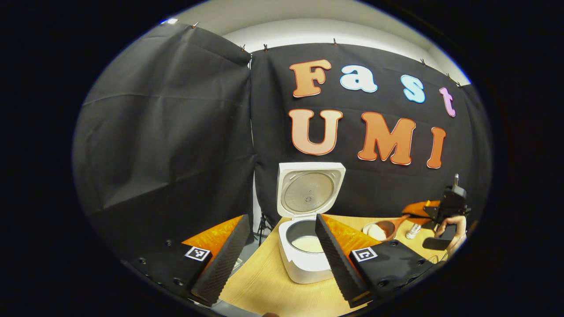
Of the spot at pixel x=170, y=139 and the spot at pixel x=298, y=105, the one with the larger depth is the spot at pixel x=298, y=105.
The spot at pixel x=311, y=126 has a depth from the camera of 78 cm.
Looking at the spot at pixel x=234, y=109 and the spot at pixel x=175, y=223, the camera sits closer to the spot at pixel x=175, y=223.
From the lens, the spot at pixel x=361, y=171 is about 70 cm away.
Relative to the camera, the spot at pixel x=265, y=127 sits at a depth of 90 cm.
